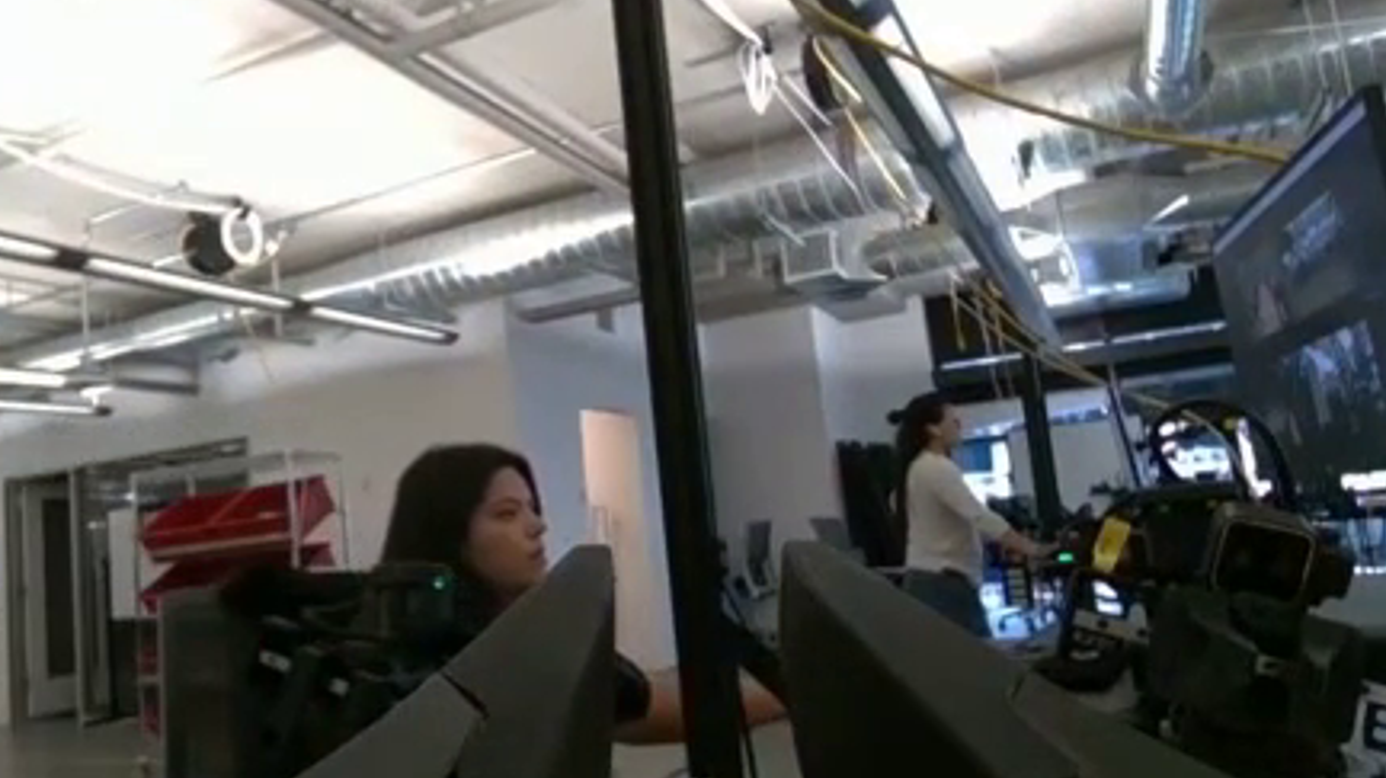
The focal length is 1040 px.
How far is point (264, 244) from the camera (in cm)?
489.6
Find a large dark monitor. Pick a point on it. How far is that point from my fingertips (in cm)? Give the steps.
Where the fingertips would meet: pixel (711, 583), depth ≈ 10.9 cm
Large dark monitor: pixel (1326, 286), depth ≈ 113.8 cm
Ahead = object depth − fingertip depth = 113.8 − 10.9 = 102.9 cm
Right of the fingertips ≈ 78.3 cm
Down from the fingertips ≈ -15.1 cm
Total distance = √(ahead² + right² + down²) = √(102.9² + 78.3² + (-15.1)²) = 130.2 cm
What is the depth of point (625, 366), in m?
6.023
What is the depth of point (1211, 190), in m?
4.617
